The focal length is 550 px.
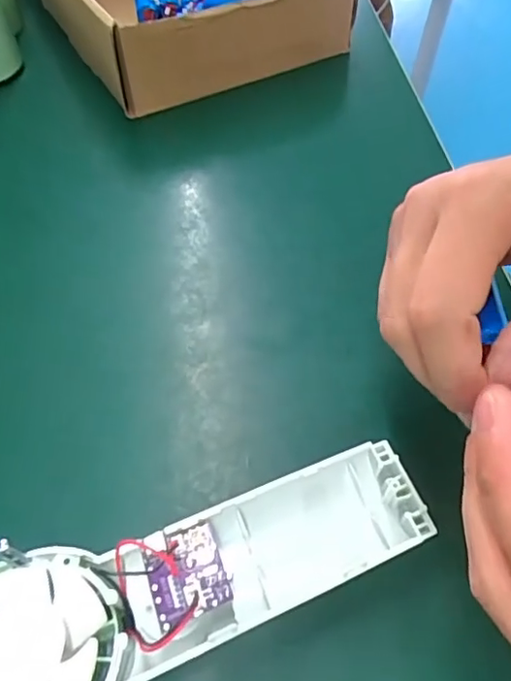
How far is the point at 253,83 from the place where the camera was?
42.1 cm

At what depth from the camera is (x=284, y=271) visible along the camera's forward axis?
1.053 feet

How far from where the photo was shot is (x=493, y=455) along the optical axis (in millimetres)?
139

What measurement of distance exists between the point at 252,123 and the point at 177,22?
9.3 centimetres

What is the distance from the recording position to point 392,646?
0.22 meters

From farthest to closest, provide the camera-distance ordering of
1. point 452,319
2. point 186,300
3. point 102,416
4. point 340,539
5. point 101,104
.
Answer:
point 101,104 > point 186,300 > point 102,416 > point 340,539 > point 452,319

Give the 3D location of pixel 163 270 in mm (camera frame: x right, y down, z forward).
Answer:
(-52, -41, 319)

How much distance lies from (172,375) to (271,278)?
0.08 m

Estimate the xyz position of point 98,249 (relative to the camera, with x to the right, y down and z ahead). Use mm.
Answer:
(-93, -55, 331)

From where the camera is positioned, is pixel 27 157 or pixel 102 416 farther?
pixel 27 157

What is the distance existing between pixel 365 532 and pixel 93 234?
0.23 metres

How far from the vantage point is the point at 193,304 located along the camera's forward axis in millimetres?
307

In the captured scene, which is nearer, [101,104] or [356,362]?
[356,362]

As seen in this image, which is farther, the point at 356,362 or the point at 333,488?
the point at 356,362

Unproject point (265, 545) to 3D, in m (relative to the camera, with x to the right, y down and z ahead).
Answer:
(0.004, 0.076, 0.219)

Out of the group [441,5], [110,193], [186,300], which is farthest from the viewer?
[441,5]

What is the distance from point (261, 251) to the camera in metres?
0.33

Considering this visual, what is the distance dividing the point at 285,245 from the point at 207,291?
2.33 inches

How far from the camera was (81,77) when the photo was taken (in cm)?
43.6

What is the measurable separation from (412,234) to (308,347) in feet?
0.37

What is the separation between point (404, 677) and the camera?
21.5 cm

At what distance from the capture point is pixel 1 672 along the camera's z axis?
0.18 m

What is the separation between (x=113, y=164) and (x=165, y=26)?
0.10 metres
